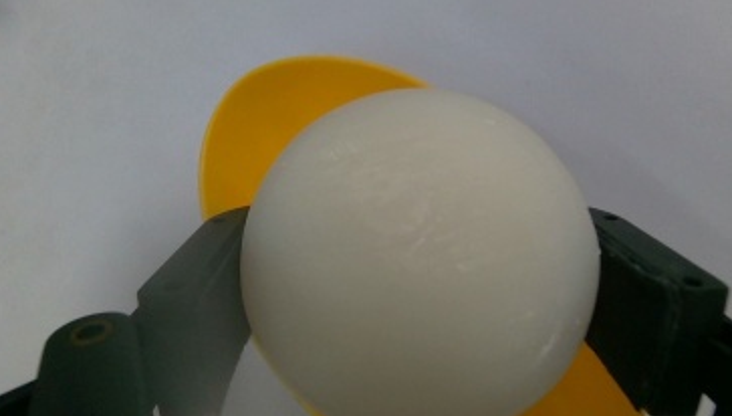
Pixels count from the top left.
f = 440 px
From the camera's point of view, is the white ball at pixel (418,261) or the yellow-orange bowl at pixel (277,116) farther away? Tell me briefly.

The farther one is the yellow-orange bowl.

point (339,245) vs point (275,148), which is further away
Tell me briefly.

Probably point (275,148).

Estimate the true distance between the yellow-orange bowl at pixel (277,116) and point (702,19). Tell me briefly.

That's roughly 16.2cm.

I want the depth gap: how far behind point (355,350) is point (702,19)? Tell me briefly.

9.2cm behind.

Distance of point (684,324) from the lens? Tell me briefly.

That's 6.6cm.

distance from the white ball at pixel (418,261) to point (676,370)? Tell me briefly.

Around 4.4cm, point to point.

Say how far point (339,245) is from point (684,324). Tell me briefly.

5.4cm or so.

